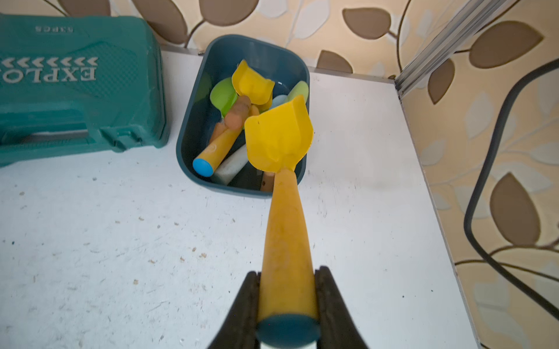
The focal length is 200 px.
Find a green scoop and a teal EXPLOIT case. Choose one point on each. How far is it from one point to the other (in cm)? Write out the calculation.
Green scoop: pixel (222, 96), depth ~ 31.9 cm
Teal EXPLOIT case: pixel (76, 90), depth ~ 24.0 cm
Offset across the image ~ 15.7 cm
Depth offset = 31.9 - 24.0 = 7.9 cm
Total distance = sqrt(offset across the image**2 + depth offset**2) = sqrt(15.7**2 + 7.9**2) = 17.6 cm
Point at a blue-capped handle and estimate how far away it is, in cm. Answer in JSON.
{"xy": [216, 148], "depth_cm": 25.8}
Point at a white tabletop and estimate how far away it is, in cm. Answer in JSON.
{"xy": [120, 256], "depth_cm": 24.2}
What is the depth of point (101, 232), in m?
0.24
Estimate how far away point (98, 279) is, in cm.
23.0
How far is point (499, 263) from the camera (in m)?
0.33
